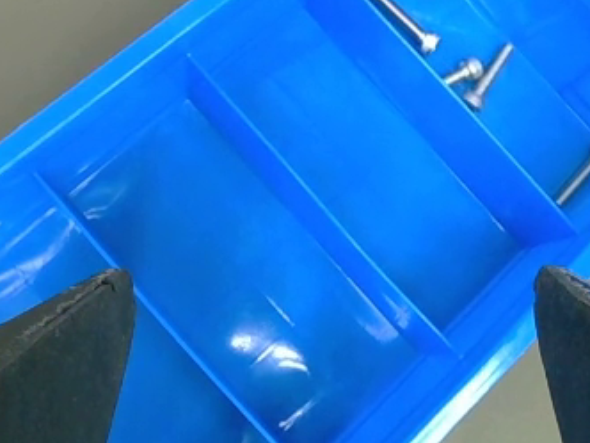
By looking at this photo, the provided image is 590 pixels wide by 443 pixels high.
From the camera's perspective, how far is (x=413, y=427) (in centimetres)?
27.3

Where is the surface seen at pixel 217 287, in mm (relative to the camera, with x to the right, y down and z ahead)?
(-38, 32, 350)

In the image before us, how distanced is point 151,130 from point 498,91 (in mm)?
193

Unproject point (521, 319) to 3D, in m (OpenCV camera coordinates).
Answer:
(0.093, 0.040, 0.281)

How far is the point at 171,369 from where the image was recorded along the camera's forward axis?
13.47 inches

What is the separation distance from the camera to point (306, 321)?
0.353m

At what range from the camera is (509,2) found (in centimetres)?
37.1

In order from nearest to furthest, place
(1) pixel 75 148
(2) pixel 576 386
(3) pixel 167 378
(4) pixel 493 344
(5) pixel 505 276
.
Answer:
(2) pixel 576 386 → (4) pixel 493 344 → (1) pixel 75 148 → (3) pixel 167 378 → (5) pixel 505 276

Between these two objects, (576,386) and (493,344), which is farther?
(493,344)

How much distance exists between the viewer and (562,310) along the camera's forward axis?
12.9 cm

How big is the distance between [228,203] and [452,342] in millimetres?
131

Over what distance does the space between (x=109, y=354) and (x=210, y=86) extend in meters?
0.194

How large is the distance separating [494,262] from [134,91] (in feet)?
0.675

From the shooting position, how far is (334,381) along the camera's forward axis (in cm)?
35.1

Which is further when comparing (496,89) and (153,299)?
(496,89)

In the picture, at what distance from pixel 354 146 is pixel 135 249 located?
0.125m

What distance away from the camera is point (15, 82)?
0.357 m

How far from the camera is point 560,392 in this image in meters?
0.131

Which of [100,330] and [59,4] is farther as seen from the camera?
[59,4]

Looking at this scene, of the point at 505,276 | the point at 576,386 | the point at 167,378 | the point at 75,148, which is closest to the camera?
the point at 576,386

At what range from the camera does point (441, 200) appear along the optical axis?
37.3 centimetres

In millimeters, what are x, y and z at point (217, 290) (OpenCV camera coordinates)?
(-38, 34, 350)

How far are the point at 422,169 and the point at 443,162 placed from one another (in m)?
0.013
